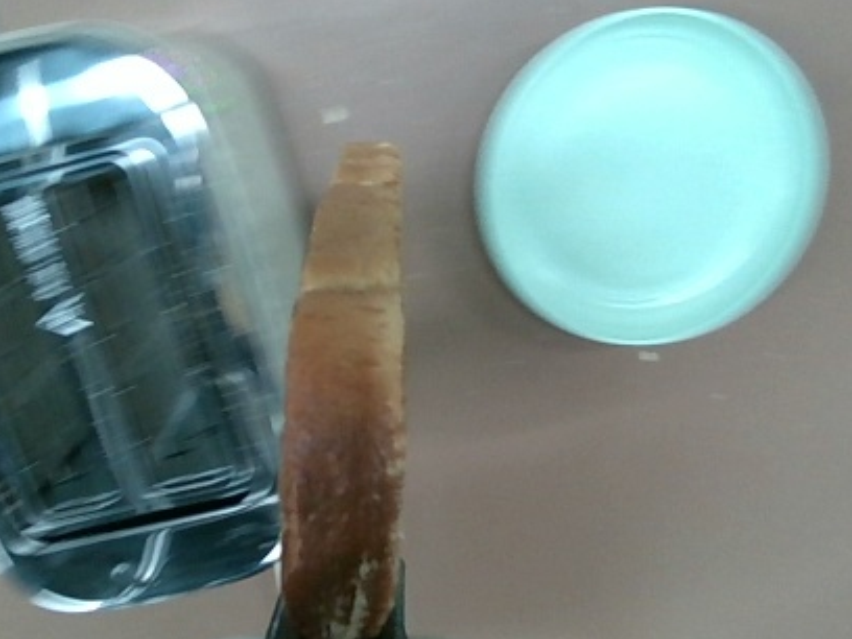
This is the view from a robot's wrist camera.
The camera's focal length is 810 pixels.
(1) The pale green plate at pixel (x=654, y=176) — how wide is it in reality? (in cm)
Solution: 20.9cm.
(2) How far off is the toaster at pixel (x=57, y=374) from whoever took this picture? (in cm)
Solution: 34.0cm.
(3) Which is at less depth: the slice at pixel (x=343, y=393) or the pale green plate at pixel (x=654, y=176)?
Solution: The slice.
